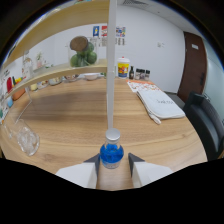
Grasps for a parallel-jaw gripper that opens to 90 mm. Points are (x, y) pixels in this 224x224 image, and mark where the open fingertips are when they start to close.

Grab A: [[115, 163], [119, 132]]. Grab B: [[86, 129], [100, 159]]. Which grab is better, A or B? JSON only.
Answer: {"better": "A", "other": "slips"}

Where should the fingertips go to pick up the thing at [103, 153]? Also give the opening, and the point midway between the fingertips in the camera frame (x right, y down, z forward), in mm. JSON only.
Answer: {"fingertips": [[99, 145], [125, 150]], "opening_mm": 38, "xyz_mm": [0, 51, 118]}

